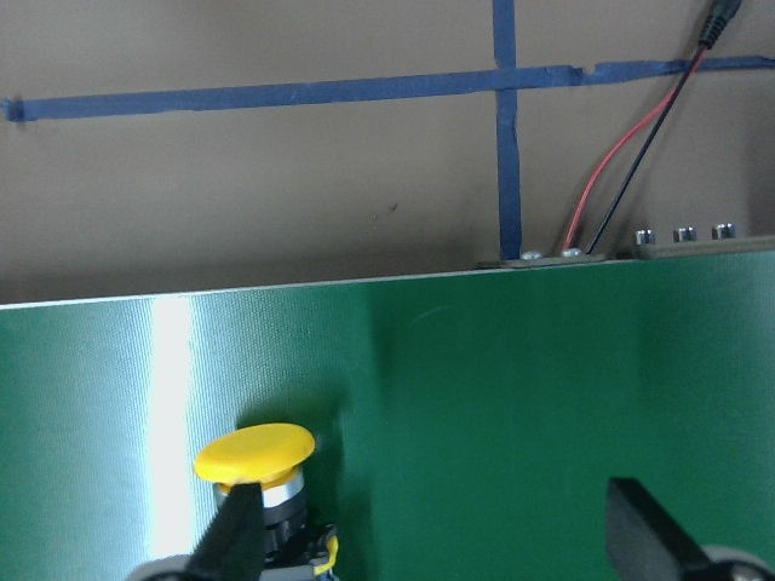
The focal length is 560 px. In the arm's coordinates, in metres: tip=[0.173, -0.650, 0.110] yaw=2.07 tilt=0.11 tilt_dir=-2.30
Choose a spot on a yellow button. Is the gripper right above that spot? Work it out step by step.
Yellow button: pixel (262, 453)
Going straight down, the gripper lands at: (428, 454)
Error right in the picture ≈ -0.057 m
Error up in the picture ≈ 0.004 m
Picture right, in the arm's axes = (cos(yaw), sin(yaw)) = (cos(2.07), sin(2.07)) = (-0.479, 0.878)
Picture up, in the arm's axes = (-sin(yaw), cos(yaw)) = (-0.878, -0.479)
Move = error right · picture right + error up · picture up = -0.057 · (-0.479, 0.878) + 0.004 · (-0.878, -0.479) = (0.024, -0.052) m
Target = tip + move = (0.173, -0.650) + (0.024, -0.052) = (0.197, -0.702) m
Length of the move = √(0.024² + (-0.052)²) = 0.057 m
Lined up (within 0.02 m)? 0.057 ≥ 0.02, so no
